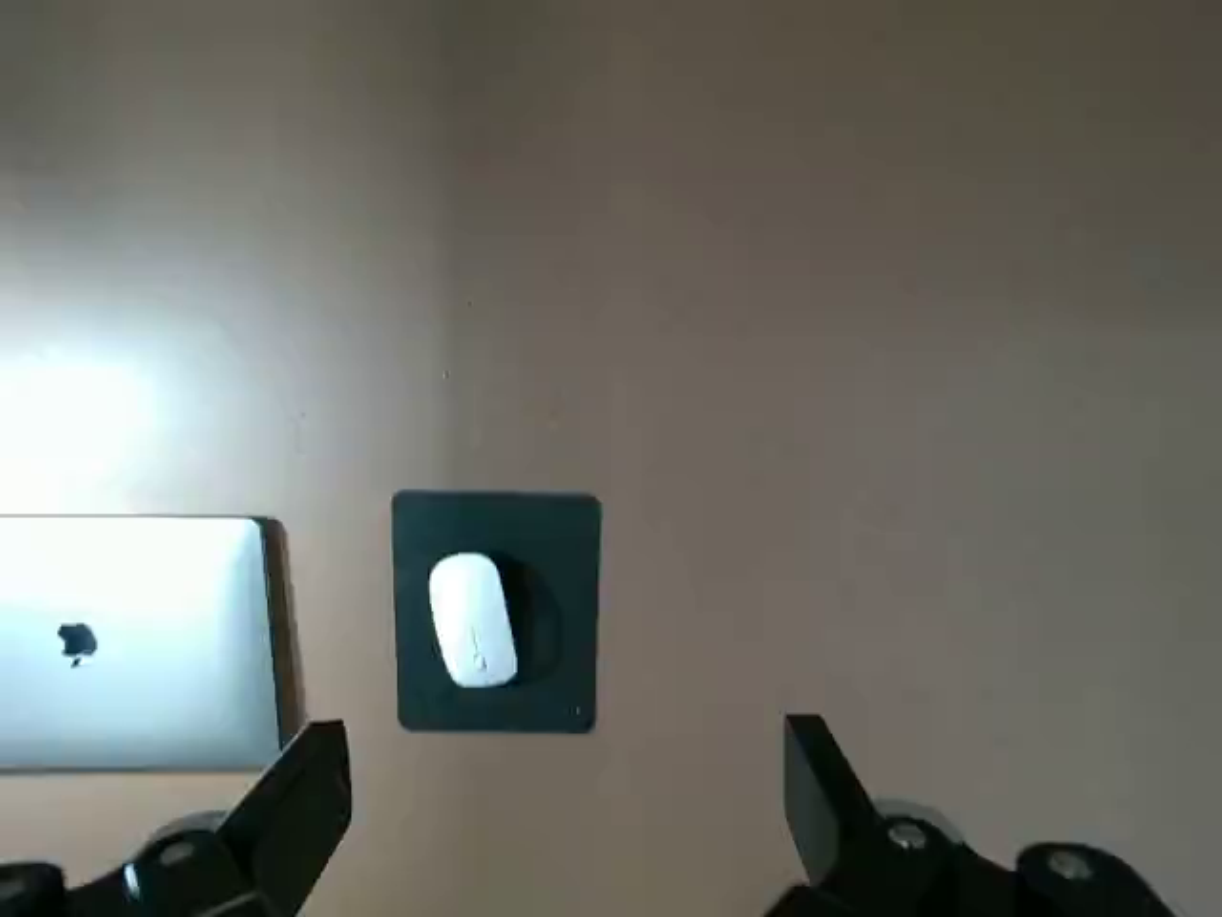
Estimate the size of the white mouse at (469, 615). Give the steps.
True size ≈ 10.8 cm
Endpoints: (458, 555), (484, 686)
Size in the image = √((484 - 458)² + (686 - 555)²) = 134 px
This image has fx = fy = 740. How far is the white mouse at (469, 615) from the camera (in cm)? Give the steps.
Depth = focal length · true size / size in the image = 740 · 10.8 / 134 = 59.6 cm
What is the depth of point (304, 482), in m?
0.576
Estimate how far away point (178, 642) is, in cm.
59.0
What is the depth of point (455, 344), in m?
0.556
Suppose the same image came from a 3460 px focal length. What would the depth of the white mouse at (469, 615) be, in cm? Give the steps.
Depth = focal length · true size / size in the image = 3460 · 10.8 / 134 = 278.9 cm
